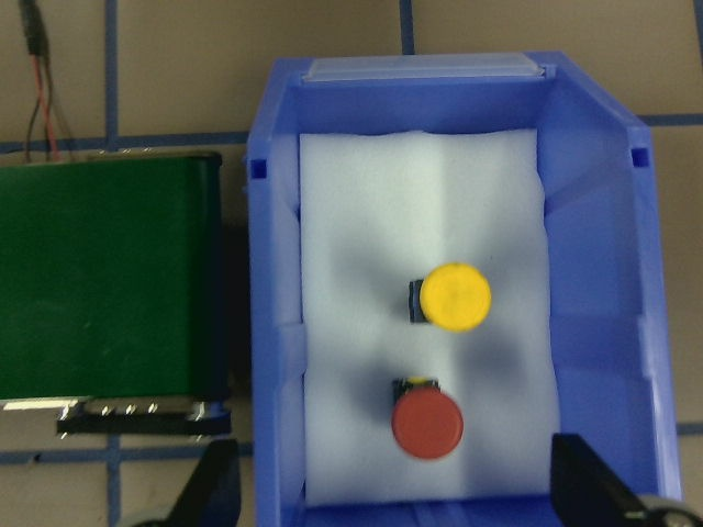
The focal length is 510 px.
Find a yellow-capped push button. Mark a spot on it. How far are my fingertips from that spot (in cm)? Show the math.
Where the fingertips would meet: pixel (392, 451), depth ≈ 16.0 cm
Yellow-capped push button: pixel (455, 291), depth ≈ 27.2 cm
Forward = object depth - fingertip depth = 27.2 - 16.0 = 11.2 cm
Right of the fingertips ≈ 4.1 cm
Down from the fingertips ≈ -4.3 cm
Straight-line distance = √(forward² + right² + down²) = √(11.2² + 4.1² + (-4.3)²) = 12.7 cm
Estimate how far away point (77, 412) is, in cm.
32.1
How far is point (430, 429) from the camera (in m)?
0.264
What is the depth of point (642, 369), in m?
0.251
